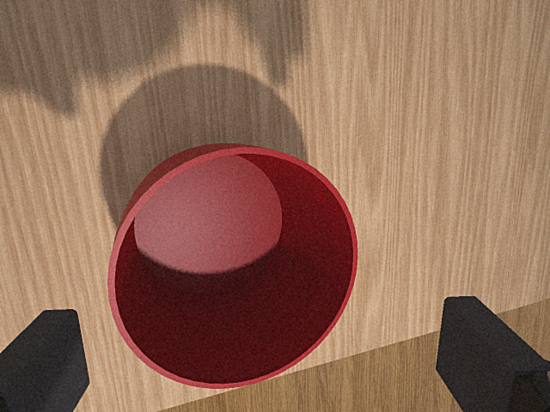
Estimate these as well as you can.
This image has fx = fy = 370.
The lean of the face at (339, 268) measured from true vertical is 1 degree.
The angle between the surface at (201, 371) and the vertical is 0 degrees.
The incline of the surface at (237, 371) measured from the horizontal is 90 degrees.
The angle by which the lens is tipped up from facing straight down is 23 degrees.
